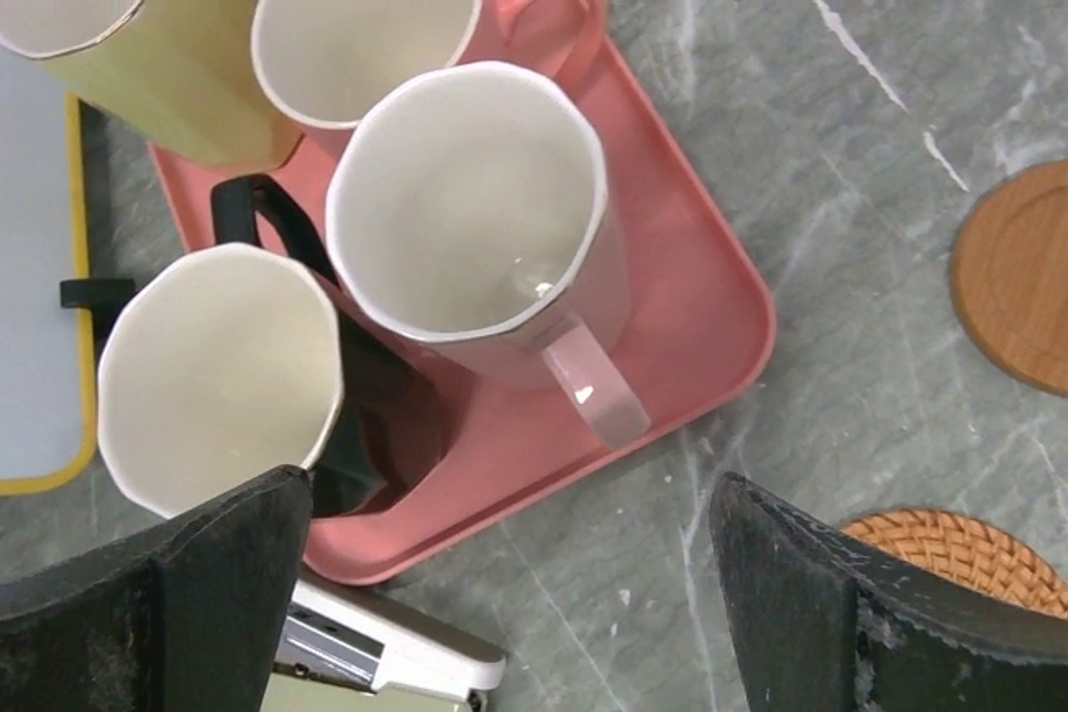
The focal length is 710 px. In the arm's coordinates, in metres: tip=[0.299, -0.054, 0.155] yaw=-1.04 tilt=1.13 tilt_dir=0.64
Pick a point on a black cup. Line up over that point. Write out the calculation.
Black cup: pixel (220, 376)
Where the gripper would land: (604, 521)
Offset right in the picture ≈ -0.108 m
Offset up in the picture ≈ 0.040 m
Picture right, in the arm's axes = (cos(yaw), sin(yaw)) = (cos(-1.04), sin(-1.04)) = (0.506, -0.862)
Picture up, in the arm's axes = (-sin(yaw), cos(yaw)) = (0.862, 0.506)
Move = offset right × picture right + offset up × picture up = -0.108 × (0.506, -0.862) + 0.040 × (0.862, 0.506) = (-0.020, 0.113) m
Target = tip + move = (0.299, -0.054) + (-0.020, 0.113) = (0.279, 0.059) m
Distance to move = √((-0.020)² + 0.113²) = 0.115 m
Already lined up (within 0.02 m)? 0.115 ≥ 0.02, so no
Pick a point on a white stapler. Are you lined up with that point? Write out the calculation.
White stapler: pixel (383, 665)
Where the gripper would land: (604, 521)
Offset right in the picture ≈ -0.082 m
Offset up in the picture ≈ -0.055 m
Picture right, in the arm's axes = (cos(yaw), sin(yaw)) = (cos(-1.04), sin(-1.04)) = (0.506, -0.862)
Picture up, in the arm's axes = (-sin(yaw), cos(yaw)) = (0.862, 0.506)
Move = offset right × picture right + offset up × picture up = -0.082 × (0.506, -0.862) + (-0.055) × (0.862, 0.506) = (-0.089, 0.043) m
Target = tip + move = (0.299, -0.054) + (-0.089, 0.043) = (0.210, -0.011) m
Distance to move = √((-0.089)² + 0.043²) = 0.099 m
Lined up (within 0.02 m)? 0.099 ≥ 0.02, so no
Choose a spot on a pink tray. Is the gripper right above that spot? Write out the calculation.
Pink tray: pixel (694, 353)
Where the gripper would land: (604, 521)
Offset right in the picture ≈ 0.038 m
Offset up in the picture ≈ 0.066 m
Picture right, in the arm's axes = (cos(yaw), sin(yaw)) = (cos(-1.04), sin(-1.04)) = (0.506, -0.862)
Picture up, in the arm's axes = (-sin(yaw), cos(yaw)) = (0.862, 0.506)
Move = offset right × picture right + offset up × picture up = 0.038 × (0.506, -0.862) + 0.066 × (0.862, 0.506) = (0.076, 0.001) m
Target = tip + move = (0.299, -0.054) + (0.076, 0.001) = (0.375, -0.053) m
Distance to move = √(0.076² + 0.001²) = 0.076 m
Lined up (within 0.02 m)? 0.076 ≥ 0.02, so no
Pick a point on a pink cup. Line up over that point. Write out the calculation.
Pink cup: pixel (473, 228)
Where the gripper would land: (604, 521)
Offset right in the picture ≈ -0.037 m
Offset up in the picture ≈ 0.102 m
Picture right, in the arm's axes = (cos(yaw), sin(yaw)) = (cos(-1.04), sin(-1.04)) = (0.506, -0.862)
Picture up, in the arm's axes = (-sin(yaw), cos(yaw)) = (0.862, 0.506)
Move = offset right × picture right + offset up × picture up = -0.037 × (0.506, -0.862) + 0.102 × (0.862, 0.506) = (0.069, 0.084) m
Target = tip + move = (0.299, -0.054) + (0.069, 0.084) = (0.368, 0.030) m
Distance to move = √(0.069² + 0.084²) = 0.109 m
Already lined up (within 0.02 m)? 0.109 ≥ 0.02, so no
